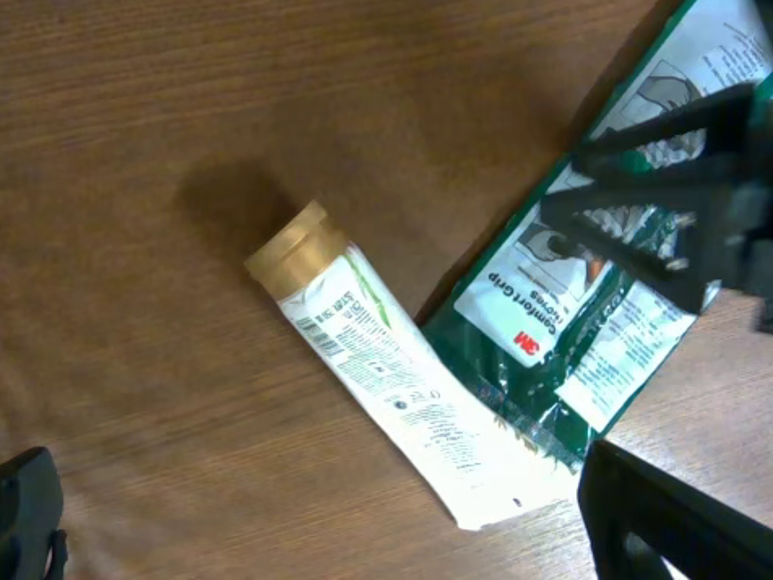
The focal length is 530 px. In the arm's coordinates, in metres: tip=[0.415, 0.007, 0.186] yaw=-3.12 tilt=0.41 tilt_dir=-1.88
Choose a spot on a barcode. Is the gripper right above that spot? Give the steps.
Barcode: pixel (315, 335)
Spot straight below the gripper: (271, 324)
Offset right in the image ≈ 0.019 m
Offset up in the image ≈ 0.000 m
Image right, in the arm's axes = (cos(yaw), sin(yaw)) = (cos(-3.12), sin(-3.12)) = (-1.000, -0.022)
Image up, in the arm's axes = (-sin(yaw), cos(yaw)) = (0.022, -1.000)
Move = offset right × image right + offset up × image up = 0.019 × (-1.000, -0.022) + 0.000 × (0.022, -1.000) = (-0.019, 0.000) m
Target = tip + move = (0.415, 0.007) + (-0.019, 0.000) = (0.396, 0.007) m
Distance to move = √((-0.019)² + 0.000²) = 0.019 m
Lined up (within 0.02 m)? 0.019 < 0.02, so yes
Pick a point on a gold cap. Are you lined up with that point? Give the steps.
Gold cap: pixel (309, 244)
Spot straight below the gripper: (271, 324)
Offset right in the image ≈ 0.014 m
Offset up in the image ≈ 0.044 m
Image right, in the arm's axes = (cos(yaw), sin(yaw)) = (cos(-3.12), sin(-3.12)) = (-1.000, -0.022)
Image up, in the arm's axes = (-sin(yaw), cos(yaw)) = (0.022, -1.000)
Move = offset right × image right + offset up × image up = 0.014 × (-1.000, -0.022) + 0.044 × (0.022, -1.000) = (-0.013, -0.044) m
Target = tip + move = (0.415, 0.007) + (-0.013, -0.044) = (0.402, -0.037) m
Distance to move = √((-0.013)² + (-0.044)²) = 0.046 m
Lined up (within 0.02 m)? 0.046 ≥ 0.02, so no
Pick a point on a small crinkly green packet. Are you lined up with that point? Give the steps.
Small crinkly green packet: pixel (554, 333)
Spot straight below the gripper: (271, 324)
Offset right in the image ≈ 0.162 m
Offset up in the image ≈ -0.005 m
Image right, in the arm's axes = (cos(yaw), sin(yaw)) = (cos(-3.12), sin(-3.12)) = (-1.000, -0.022)
Image up, in the arm's axes = (-sin(yaw), cos(yaw)) = (0.022, -1.000)
Move = offset right × image right + offset up × image up = 0.162 × (-1.000, -0.022) + (-0.005) × (0.022, -1.000) = (-0.162, 0.001) m
Target = tip + move = (0.415, 0.007) + (-0.162, 0.001) = (0.253, 0.008) m
Distance to move = √((-0.162)² + 0.001²) = 0.162 m
Lined up (within 0.02 m)? 0.162 ≥ 0.02, so no
